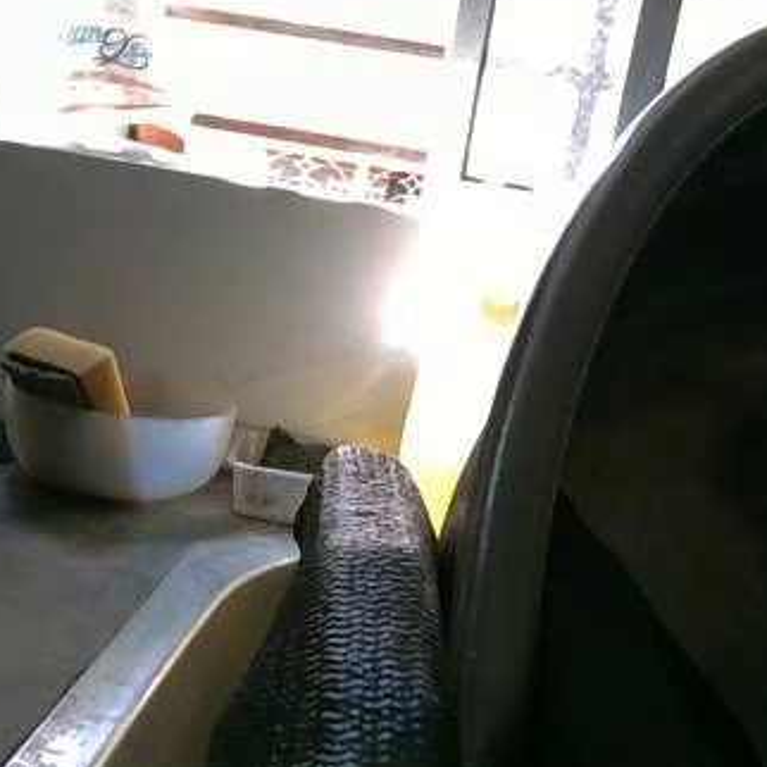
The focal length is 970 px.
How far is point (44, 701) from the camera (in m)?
0.337
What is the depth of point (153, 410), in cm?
66.3
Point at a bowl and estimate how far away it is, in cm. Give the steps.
Position in the image: (160, 453)
Edges: (9, 439), (226, 452)
Span in pixels = √((226 - 9)² + (452 - 439)²) = 217 px
Physical span ≈ 12.5 cm
Depth = focal length · physical span / span in pixels = 970 · 12.5 / 217 = 55.9 cm
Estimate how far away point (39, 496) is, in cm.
55.6
